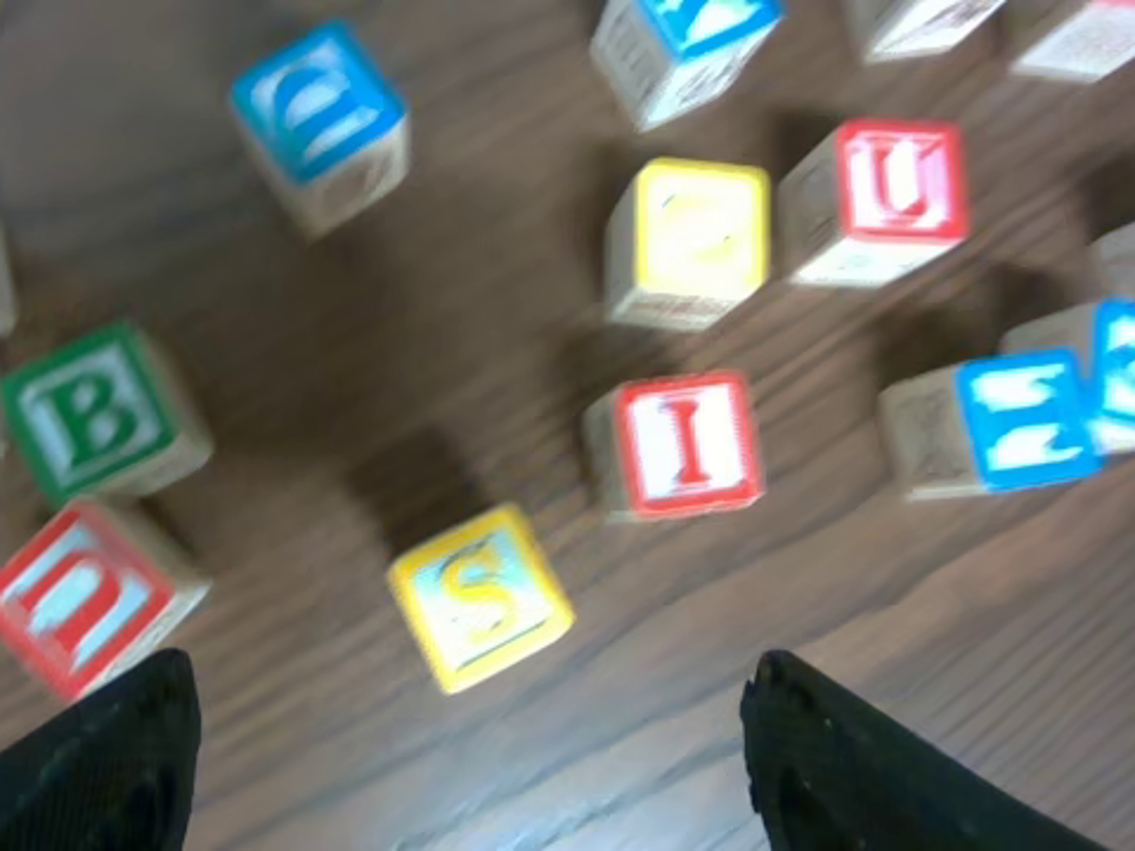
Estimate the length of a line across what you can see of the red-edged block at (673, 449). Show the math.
Actual size ≈ 3.1 cm
Edges: (664, 378), (683, 516)
Apparent size = √((683 - 664)² + (516 - 378)²) = 139 px
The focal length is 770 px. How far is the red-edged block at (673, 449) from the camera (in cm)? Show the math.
Depth = focal length × actual size / apparent size = 770 × 3.1 / 139 = 17.2 cm
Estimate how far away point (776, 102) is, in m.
0.220
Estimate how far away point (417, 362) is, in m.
0.201
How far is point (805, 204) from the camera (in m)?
0.200
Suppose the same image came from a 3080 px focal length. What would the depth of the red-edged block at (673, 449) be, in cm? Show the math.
Depth = focal length × actual size / apparent size = 3080 × 3.1 / 139 = 68.7 cm
